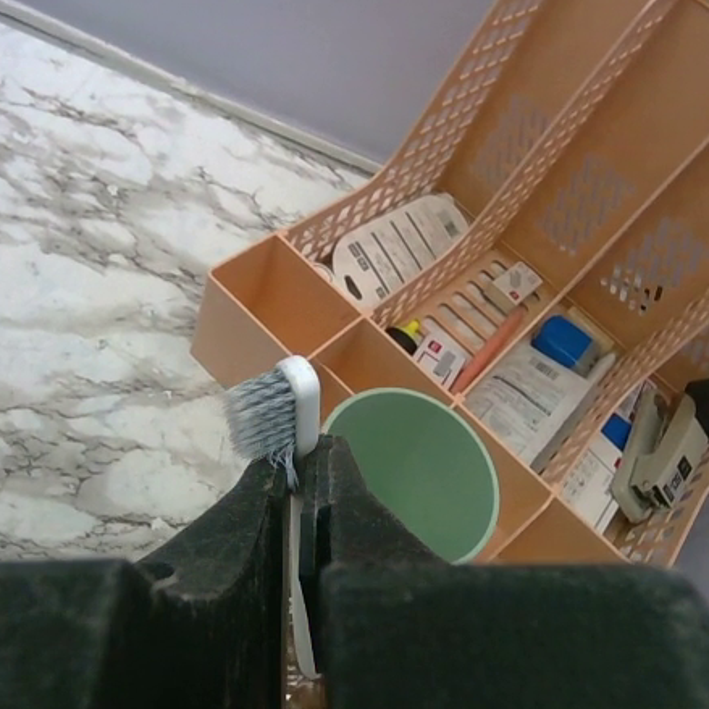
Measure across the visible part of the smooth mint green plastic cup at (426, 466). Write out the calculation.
Physical size ≈ 8.4 cm
Endpoints: (355, 395), (491, 531)
Apparent size = √((491 − 355)² + (531 − 395)²) = 192 px
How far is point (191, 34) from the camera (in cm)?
59.5
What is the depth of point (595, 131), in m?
0.502
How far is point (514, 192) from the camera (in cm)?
48.9
